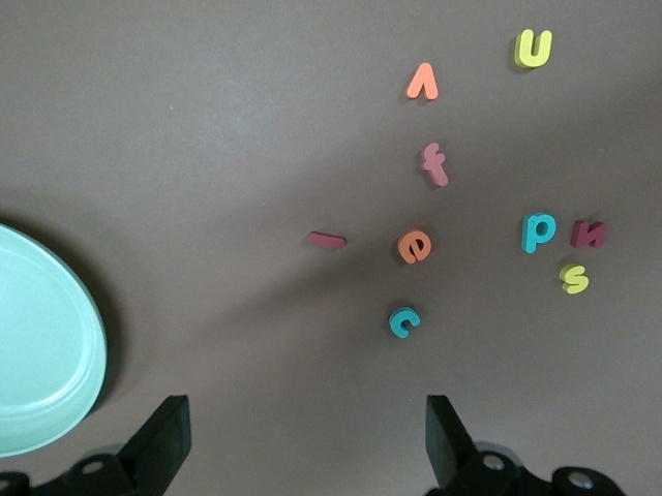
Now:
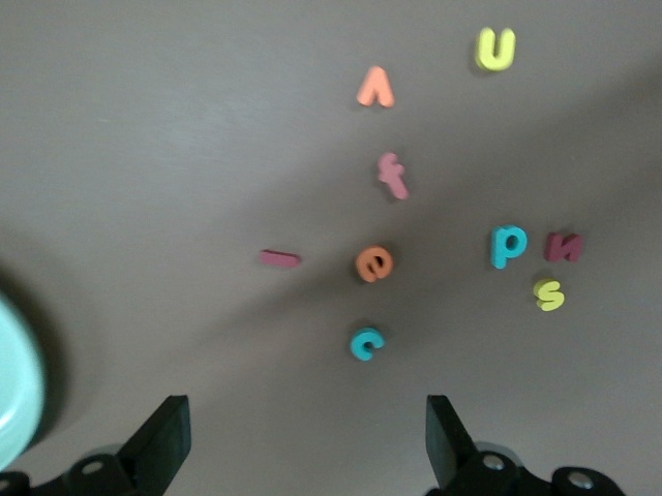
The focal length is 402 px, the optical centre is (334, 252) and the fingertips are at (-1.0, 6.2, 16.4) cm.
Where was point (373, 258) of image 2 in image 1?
[414, 241]
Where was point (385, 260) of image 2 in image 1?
[424, 243]
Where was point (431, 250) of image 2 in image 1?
[467, 234]
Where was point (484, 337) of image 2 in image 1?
[512, 318]
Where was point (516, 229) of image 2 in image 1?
[546, 216]
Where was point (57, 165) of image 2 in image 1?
[126, 150]
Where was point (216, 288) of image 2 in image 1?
[267, 268]
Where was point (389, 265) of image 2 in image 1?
[428, 247]
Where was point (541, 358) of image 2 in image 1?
[564, 339]
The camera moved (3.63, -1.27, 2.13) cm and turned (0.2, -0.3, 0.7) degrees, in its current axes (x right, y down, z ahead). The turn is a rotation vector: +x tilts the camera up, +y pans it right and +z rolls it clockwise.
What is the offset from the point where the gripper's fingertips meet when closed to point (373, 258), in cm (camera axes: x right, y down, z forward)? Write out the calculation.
Same point in image 1: (414, 241)
Lens distortion: small
With the camera's turn undone = (414, 241) rotated by (-0.2, 0.3, -0.7) degrees = (416, 241)
Disparity in x = 416 - 373 = 43 px
Pixels from centre = 416 - 334 = 82 px
Depth = (focal length × move right - pixels from centre × move ahead) / disparity = (402 × 3.63 - 82 × 2.13) / 43 = (1459.26 - 174.66) / 43 = 1284.6 / 43 = 29.9 cm
Right of the camera = (x - centre x) × depth / focal length = (373 - 334) × 29.9 / 402 = 2.9 cm
Down from the camera = (y - centre y) × depth / focal length = (258 - 252) × 29.9 / 402 = 0.4 cm
From the fingertips = (right, down, depth) - fingertips = (2.9, 0.4, 29.9) - (-1.0, 6.2, 16.4) = (3.9, -5.8, 13.5) cm
Between the fingers? no
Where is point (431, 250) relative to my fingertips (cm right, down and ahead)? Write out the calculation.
Same point in image 1: (467, 234)
Lens distortion: small
With the camera's turn undone = (467, 234) rotated by (-0.2, 0.3, -0.7) degrees = (469, 234)
Disparity in x = 469 - 431 = 38 px
Pixels from centre = 469 - 334 = 135 px
Depth = (focal length × move right - pixels from centre × move ahead) / disparity = (402 × 3.63 - 135 × 2.13) / 38 = (1459.26 - 287.55) / 38 = 1171.71 / 38 = 30.8 cm
Right of the camera = (x - centre x) × depth / focal length = (431 - 334) × 30.8 / 402 = 7.4 cm
Down from the camera = (y - centre y) × depth / focal length = (250 - 252) × 30.8 / 402 = -0.2 cm
From the fingertips = (right, down, depth) - fingertips = (7.4, -0.2, 30.8) - (-1.0, 6.2, 16.4) = (8.4, -6.4, 14.4) cm
Between the fingers? no
